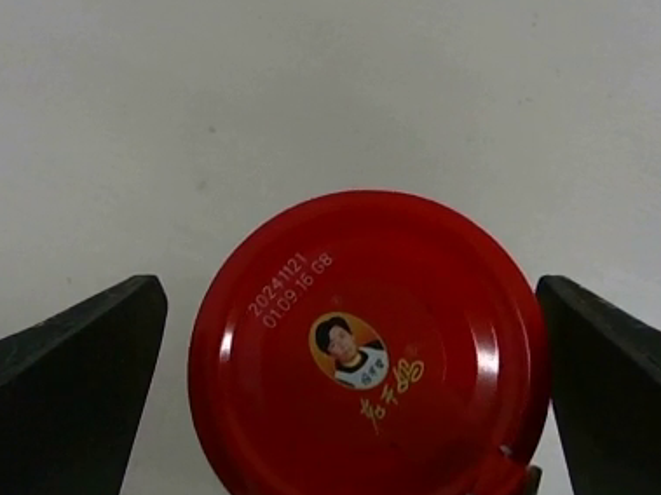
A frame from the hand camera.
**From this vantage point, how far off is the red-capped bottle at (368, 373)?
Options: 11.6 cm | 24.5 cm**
11.6 cm

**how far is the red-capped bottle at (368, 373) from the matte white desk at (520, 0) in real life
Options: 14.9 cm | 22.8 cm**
22.8 cm

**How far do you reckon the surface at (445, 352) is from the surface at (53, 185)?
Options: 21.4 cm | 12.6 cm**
21.4 cm

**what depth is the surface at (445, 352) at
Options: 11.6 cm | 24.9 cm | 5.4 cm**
11.6 cm

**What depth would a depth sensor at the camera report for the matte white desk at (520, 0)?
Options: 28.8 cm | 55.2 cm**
28.8 cm

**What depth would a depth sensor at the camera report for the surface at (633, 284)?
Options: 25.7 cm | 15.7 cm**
25.7 cm

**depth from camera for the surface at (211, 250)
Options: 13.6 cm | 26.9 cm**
26.9 cm

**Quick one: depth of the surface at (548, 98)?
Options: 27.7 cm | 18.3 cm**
27.7 cm

